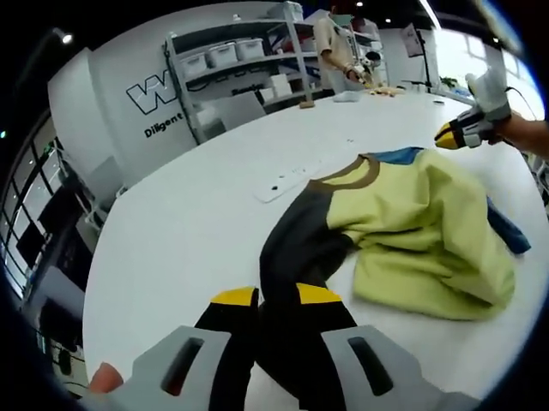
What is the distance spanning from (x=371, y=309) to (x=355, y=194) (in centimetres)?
14.6

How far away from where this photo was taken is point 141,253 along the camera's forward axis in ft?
0.826

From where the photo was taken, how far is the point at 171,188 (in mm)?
428

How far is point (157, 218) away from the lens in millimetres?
326

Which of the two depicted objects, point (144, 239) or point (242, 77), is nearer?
point (144, 239)

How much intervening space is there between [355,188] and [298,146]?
21.7 centimetres

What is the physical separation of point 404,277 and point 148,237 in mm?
394

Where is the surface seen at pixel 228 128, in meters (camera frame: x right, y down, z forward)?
(-0.454, -0.705, 1.512)

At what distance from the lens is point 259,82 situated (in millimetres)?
2240

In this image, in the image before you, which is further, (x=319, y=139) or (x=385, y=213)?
(x=319, y=139)

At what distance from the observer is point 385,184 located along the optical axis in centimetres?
23.1

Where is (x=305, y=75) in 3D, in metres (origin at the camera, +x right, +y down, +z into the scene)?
(0.349, -1.657, 1.880)

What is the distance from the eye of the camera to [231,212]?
0.908 ft

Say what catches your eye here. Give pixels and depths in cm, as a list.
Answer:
- garment [403, 223]: 13.6 cm

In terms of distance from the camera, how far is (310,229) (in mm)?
177

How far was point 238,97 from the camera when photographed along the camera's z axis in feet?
4.910

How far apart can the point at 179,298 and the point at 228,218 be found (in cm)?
13.7

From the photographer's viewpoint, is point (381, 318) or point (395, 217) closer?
point (381, 318)
